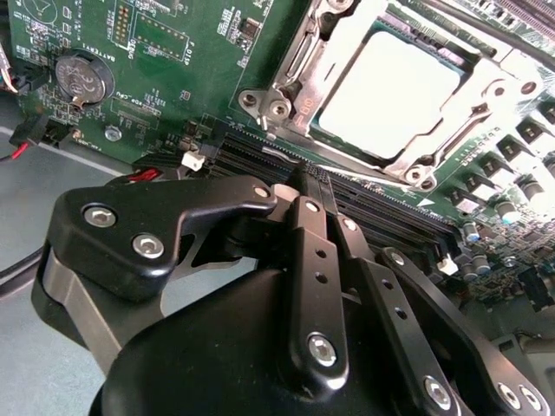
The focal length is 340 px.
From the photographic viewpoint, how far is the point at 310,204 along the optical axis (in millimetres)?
125

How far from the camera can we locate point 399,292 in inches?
3.66

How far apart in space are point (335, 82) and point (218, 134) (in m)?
0.052

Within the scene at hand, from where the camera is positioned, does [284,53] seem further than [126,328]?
Yes

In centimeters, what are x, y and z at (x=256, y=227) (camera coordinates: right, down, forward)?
(-0.7, 0.7, 11.0)

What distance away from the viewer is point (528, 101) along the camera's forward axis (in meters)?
0.135

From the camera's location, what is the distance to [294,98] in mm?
138

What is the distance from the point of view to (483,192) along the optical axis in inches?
6.27

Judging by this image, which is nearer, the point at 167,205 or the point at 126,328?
the point at 126,328

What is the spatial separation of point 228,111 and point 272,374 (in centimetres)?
11.5

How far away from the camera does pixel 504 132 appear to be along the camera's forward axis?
0.145 m

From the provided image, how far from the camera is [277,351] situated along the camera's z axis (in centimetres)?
6.7

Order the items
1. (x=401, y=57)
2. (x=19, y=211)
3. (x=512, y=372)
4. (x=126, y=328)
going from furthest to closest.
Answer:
(x=19, y=211) > (x=401, y=57) > (x=512, y=372) > (x=126, y=328)

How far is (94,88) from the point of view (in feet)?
0.465

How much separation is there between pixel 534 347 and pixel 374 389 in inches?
6.72

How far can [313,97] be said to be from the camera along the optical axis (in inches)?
5.25

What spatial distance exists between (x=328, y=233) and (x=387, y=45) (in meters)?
0.069

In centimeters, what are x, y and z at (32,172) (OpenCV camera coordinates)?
(-11.2, -1.5, 15.6)

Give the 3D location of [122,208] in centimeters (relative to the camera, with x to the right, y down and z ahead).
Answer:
(-3.6, 0.1, 7.9)

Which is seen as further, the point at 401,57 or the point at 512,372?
the point at 401,57

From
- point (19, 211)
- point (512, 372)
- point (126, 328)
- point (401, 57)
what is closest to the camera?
point (126, 328)

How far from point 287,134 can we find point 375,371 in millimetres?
105

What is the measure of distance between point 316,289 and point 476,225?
0.476 ft
